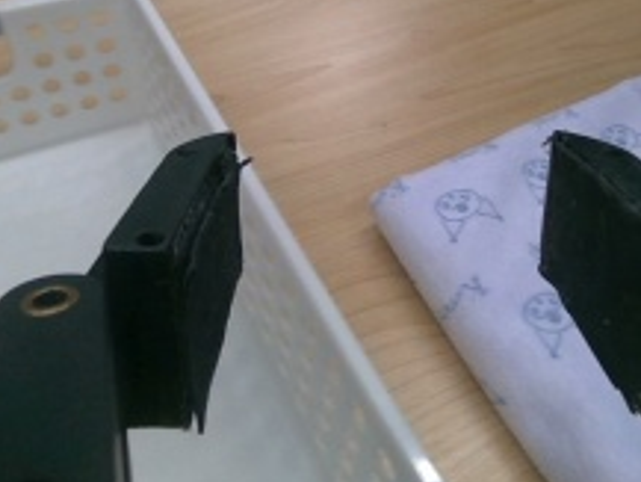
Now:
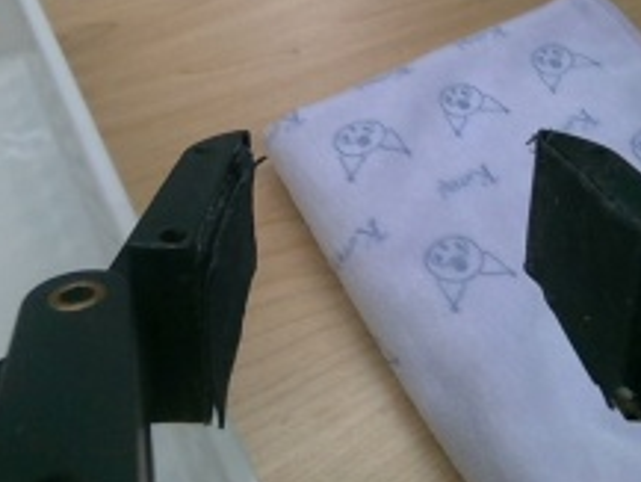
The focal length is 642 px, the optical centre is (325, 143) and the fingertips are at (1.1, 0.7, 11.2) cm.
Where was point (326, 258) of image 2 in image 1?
[431, 309]
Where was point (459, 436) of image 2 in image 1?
[564, 467]
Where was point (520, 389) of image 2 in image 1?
[618, 426]
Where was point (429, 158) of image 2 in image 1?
[519, 223]
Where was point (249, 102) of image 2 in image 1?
[349, 169]
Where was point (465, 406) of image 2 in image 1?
[568, 441]
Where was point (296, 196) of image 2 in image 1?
[402, 254]
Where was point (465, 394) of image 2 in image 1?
[568, 430]
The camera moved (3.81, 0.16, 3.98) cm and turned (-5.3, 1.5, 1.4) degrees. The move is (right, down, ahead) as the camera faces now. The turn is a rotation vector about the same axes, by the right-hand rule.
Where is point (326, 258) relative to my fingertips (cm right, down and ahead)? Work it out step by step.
In image 1: (431, 309)
Lens distortion: small
With the camera's turn undone = (431, 309) rotated by (5.3, -1.5, -1.4) degrees = (415, 244)
Disparity in x = 415 - 326 = 89 px
Pixels from centre = 415 - 325 = 90 px
Depth = (focal length × move right - pixels from centre × move ahead) / disparity = (642 × 3.81 - 90 × 3.98) / 89 = (2446.02 - 358.2) / 89 = 2087.82 / 89 = 23.5 cm
Right of the camera = (x - centre x) × depth / focal length = (326 - 325) × 23.5 / 642 = 0.0 cm
Down from the camera = (y - centre y) × depth / focal length = (258 - 143) × 23.5 / 642 = 4.2 cm
From the fingertips = (right, down, depth) - fingertips = (0.0, 4.2, 23.5) - (1.1, 0.7, 11.2) = (-1.1, 3.5, 12.3) cm
Between the fingers? no
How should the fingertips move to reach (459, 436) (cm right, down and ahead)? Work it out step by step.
In image 1: (564, 467)
Lens distortion: small
With the camera's turn undone = (564, 467) rotated by (5.3, -1.5, -1.4) degrees = (543, 388)
Disparity in x = 543 - 459 = 84 px
Pixels from centre = 543 - 325 = 218 px
Depth = (focal length × move right - pixels from centre × move ahead) / disparity = (642 × 3.81 - 218 × 3.98) / 84 = (2446.02 - 867.64) / 84 = 1578.38 / 84 = 18.8 cm
Right of the camera = (x - centre x) × depth / focal length = (459 - 325) × 18.8 / 642 = 3.9 cm
Down from the camera = (y - centre y) × depth / focal length = (436 - 143) × 18.8 / 642 = 8.6 cm
From the fingertips = (right, down, depth) - fingertips = (3.9, 8.6, 18.8) - (1.1, 0.7, 11.2) = (2.8, 7.9, 7.6) cm
Between the fingers? no
